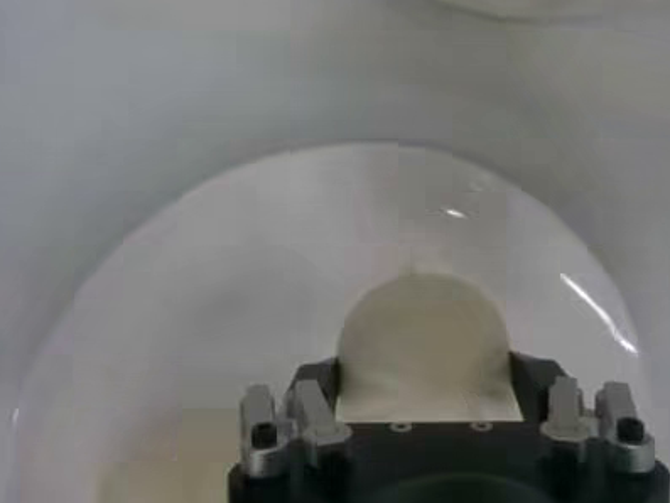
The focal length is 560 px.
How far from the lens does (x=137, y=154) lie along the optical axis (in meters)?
0.272

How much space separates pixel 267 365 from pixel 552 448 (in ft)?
0.510

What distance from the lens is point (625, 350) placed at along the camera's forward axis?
0.288 meters

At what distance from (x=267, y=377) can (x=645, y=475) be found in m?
0.177

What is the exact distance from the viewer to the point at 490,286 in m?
0.284

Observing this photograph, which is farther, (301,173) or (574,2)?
(574,2)

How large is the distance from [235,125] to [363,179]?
69 millimetres

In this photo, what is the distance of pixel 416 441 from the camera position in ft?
0.504

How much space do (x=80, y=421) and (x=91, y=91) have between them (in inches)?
5.80

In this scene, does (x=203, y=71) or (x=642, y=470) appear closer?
(x=642, y=470)

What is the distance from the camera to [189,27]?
274 mm

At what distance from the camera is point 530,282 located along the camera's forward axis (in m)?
0.284

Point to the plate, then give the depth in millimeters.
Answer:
(198, 311), 264 millimeters

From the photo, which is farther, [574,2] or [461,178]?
[574,2]

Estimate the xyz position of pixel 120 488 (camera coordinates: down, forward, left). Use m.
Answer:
(0.105, 0.259, 0.094)

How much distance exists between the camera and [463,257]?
280mm

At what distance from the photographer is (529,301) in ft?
0.936

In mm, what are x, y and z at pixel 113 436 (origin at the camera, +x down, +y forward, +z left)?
(82, 260, 97)
